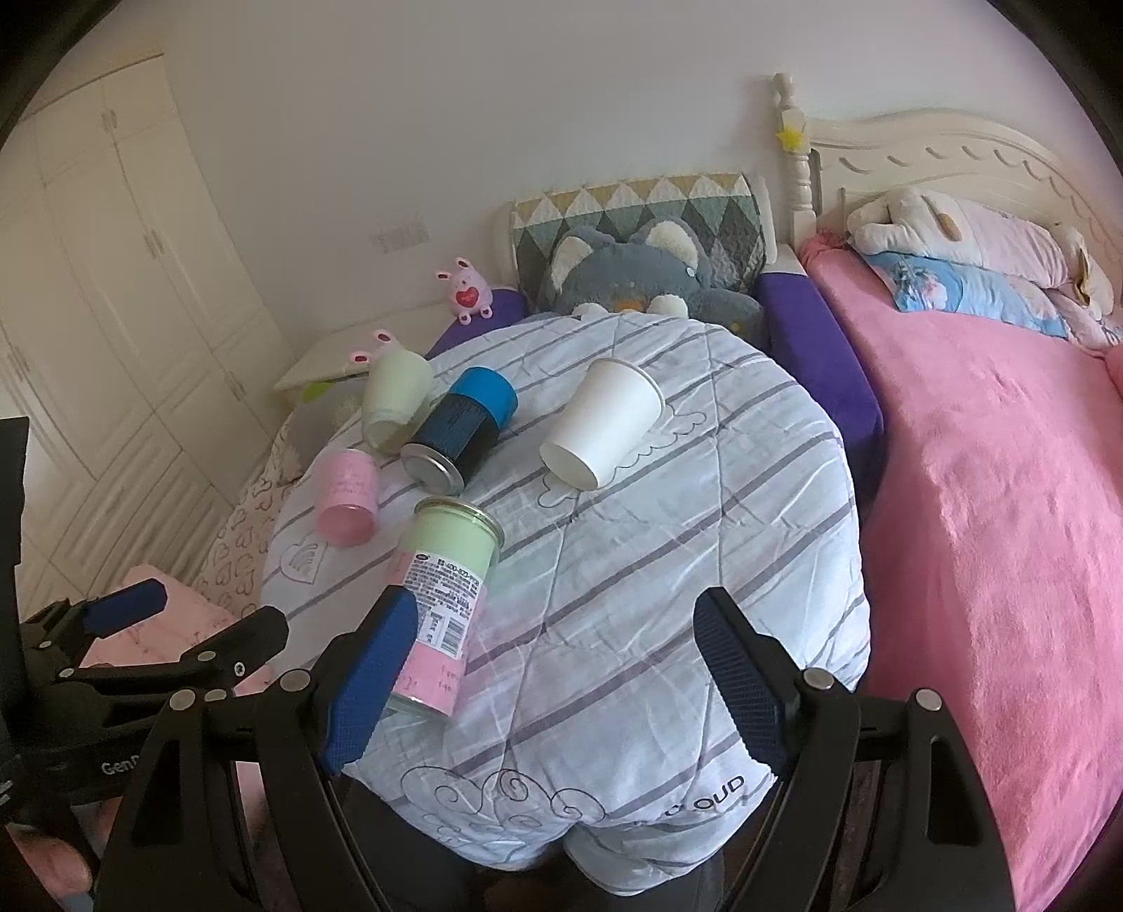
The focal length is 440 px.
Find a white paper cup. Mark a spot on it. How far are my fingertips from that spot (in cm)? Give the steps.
Where the fingertips would meet: pixel (556, 600), depth ≈ 12.9 cm
White paper cup: pixel (618, 403), depth ≈ 31.2 cm
Ahead = object depth − fingertip depth = 31.2 − 12.9 = 18.3 cm
Right of the fingertips ≈ 4.7 cm
Down from the fingertips ≈ -9.3 cm
Distance = √(ahead² + right² + down²) = √(18.3² + 4.7² + (-9.3)²) = 21.1 cm
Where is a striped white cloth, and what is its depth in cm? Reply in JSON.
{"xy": [590, 732], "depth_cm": 20.5}
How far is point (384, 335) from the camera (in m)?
0.75
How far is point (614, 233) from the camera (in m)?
0.95
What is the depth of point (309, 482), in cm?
45.4
